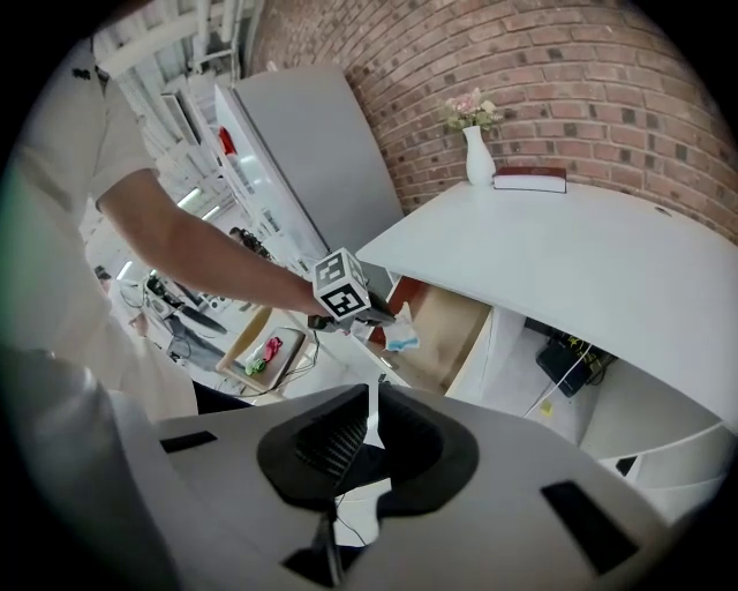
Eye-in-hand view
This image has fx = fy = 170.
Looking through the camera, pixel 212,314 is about 3.120 m away.
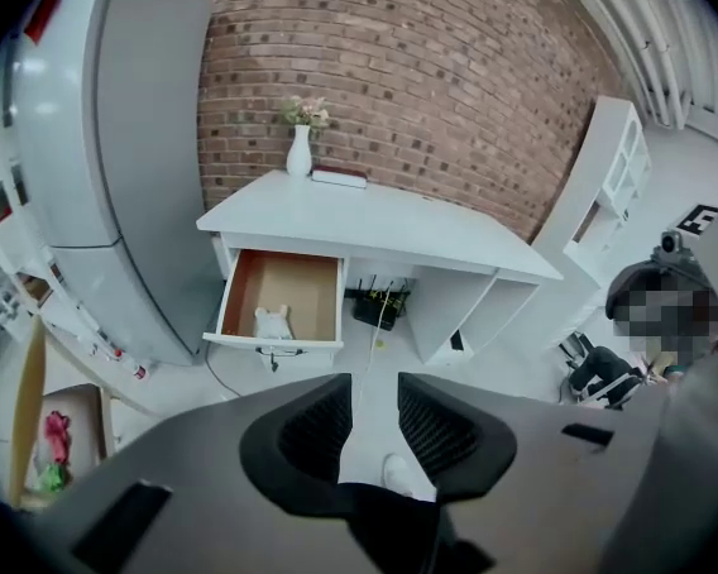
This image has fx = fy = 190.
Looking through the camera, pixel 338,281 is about 0.528 m away.
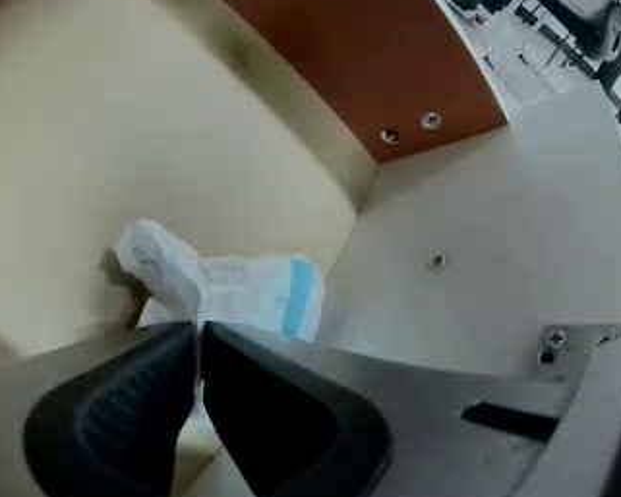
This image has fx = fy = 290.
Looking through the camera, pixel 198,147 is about 0.151 m away.
